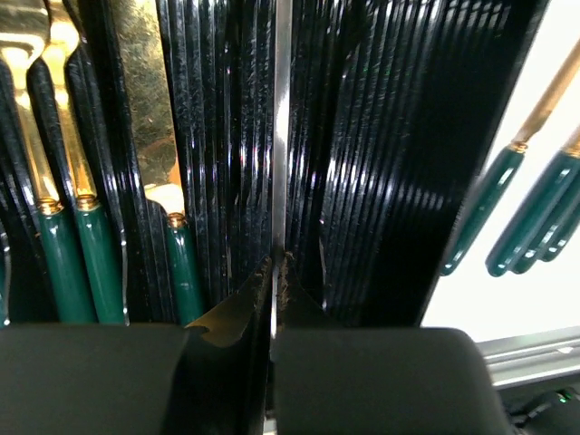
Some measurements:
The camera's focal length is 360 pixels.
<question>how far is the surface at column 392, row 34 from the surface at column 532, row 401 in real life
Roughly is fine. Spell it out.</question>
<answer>thirty-eight centimetres</answer>
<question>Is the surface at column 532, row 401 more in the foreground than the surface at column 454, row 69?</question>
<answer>no</answer>
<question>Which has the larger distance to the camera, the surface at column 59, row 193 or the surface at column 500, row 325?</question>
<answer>the surface at column 500, row 325</answer>
